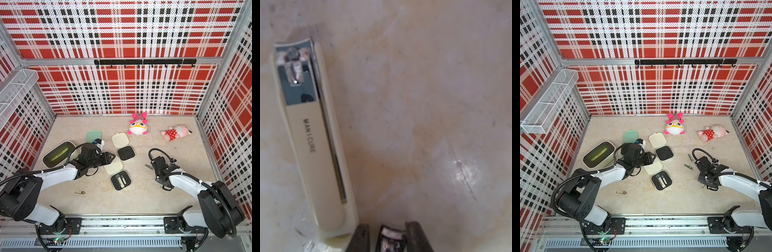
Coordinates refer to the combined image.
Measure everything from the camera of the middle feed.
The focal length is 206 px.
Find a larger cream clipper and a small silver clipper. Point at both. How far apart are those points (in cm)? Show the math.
Larger cream clipper: at (316, 141), depth ≈ 9.1 cm
Small silver clipper: at (389, 248), depth ≈ 10.1 cm
Gap across the image ≈ 5.9 cm
Depth gap = 10.1 - 9.1 = 1.0 cm
Distance = √(gap across the image² + depth gap²) = √(5.9² + 1.0²) = 6.0 cm
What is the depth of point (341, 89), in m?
0.098
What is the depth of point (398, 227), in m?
0.104
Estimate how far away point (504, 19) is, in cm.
9.6
